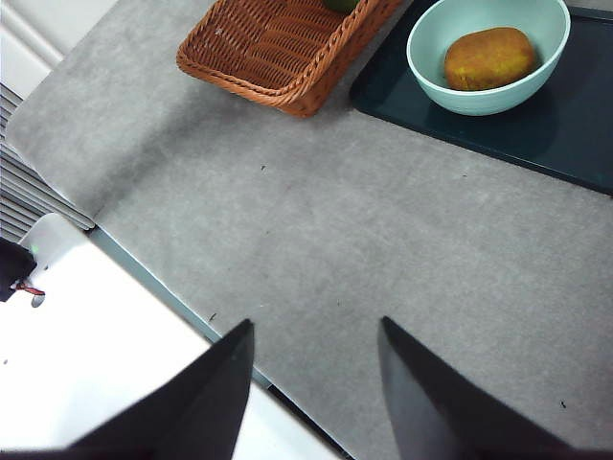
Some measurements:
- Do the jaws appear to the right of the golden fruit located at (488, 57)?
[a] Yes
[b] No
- [b] No
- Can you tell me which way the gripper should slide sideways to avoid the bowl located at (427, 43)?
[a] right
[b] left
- [b] left
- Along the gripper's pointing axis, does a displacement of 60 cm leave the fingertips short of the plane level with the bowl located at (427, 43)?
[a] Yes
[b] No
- [b] No
